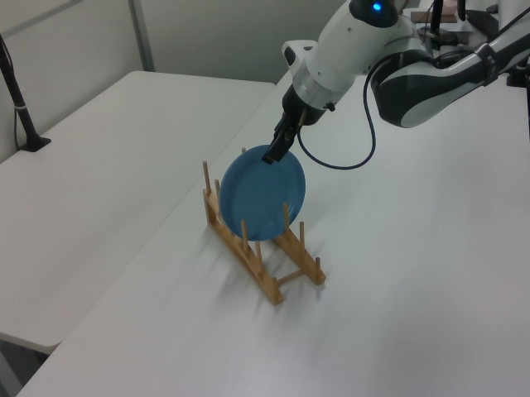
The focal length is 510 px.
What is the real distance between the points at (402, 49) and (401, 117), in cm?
10.1
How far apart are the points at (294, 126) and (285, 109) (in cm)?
3.4
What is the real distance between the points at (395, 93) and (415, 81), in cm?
3.2
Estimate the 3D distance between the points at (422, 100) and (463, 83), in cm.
6.5
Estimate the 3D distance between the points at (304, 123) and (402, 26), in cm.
22.1
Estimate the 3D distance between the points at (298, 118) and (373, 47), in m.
0.188
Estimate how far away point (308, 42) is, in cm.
84.8
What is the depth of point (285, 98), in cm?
86.0
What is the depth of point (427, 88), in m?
0.722
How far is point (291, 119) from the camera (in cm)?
86.3
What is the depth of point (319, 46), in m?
0.753
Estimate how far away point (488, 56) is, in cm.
71.8
